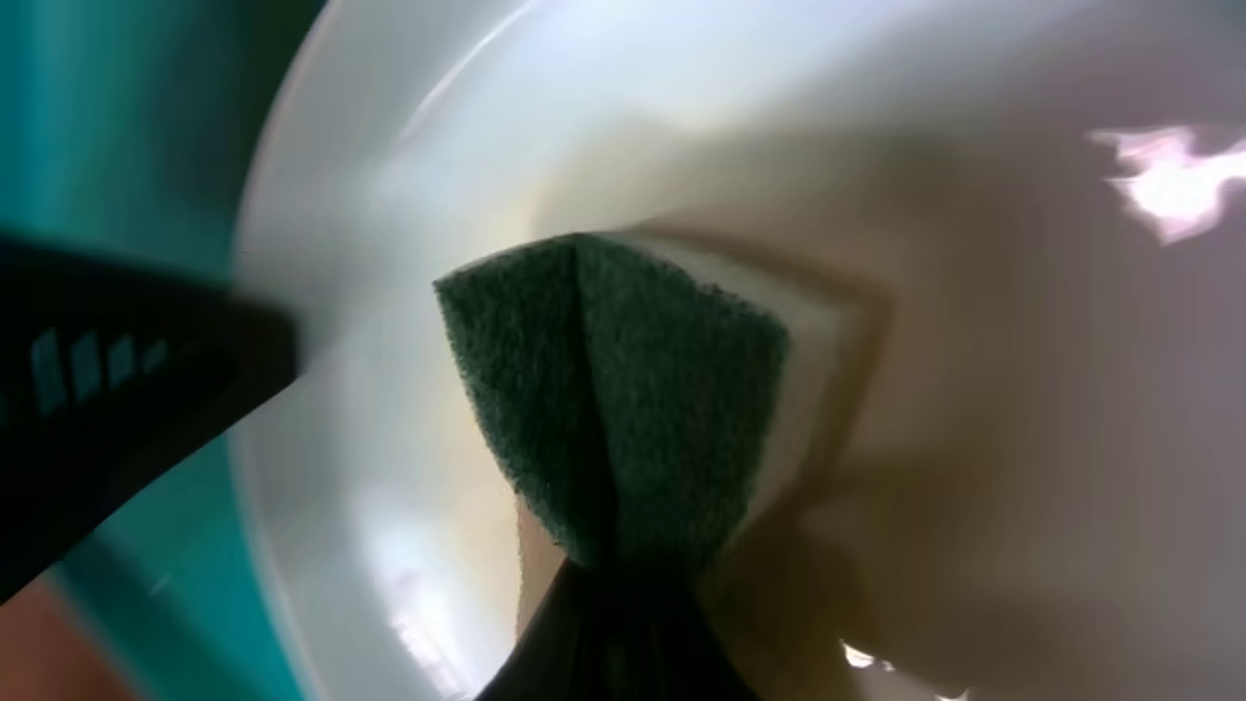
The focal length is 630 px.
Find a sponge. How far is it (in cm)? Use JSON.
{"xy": [655, 359], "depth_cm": 8.6}
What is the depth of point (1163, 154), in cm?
7.3
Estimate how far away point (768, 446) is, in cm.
8.7
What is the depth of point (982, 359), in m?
0.086
